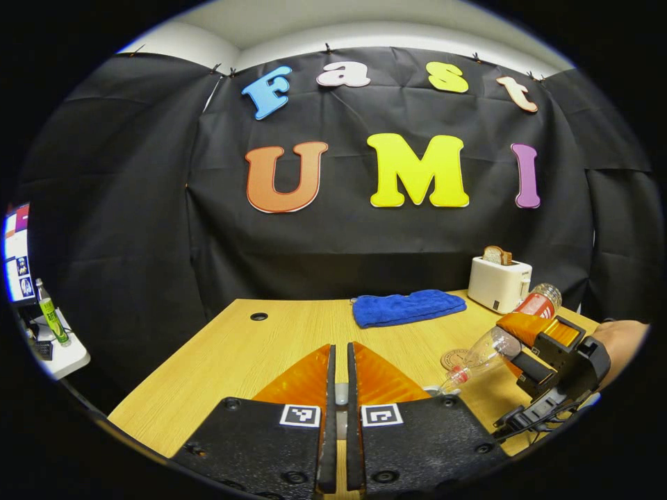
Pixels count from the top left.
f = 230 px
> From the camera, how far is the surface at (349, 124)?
The camera is 66.6 centimetres from the surface at (349, 124).
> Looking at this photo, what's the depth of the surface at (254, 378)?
It's roughly 31.3 centimetres from the lens.
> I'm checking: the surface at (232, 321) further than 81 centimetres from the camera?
no
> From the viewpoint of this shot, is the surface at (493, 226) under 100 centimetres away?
yes
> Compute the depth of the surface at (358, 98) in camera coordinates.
Roughly 64.7 centimetres from the viewpoint.
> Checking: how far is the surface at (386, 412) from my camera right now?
Approximately 5.9 centimetres.
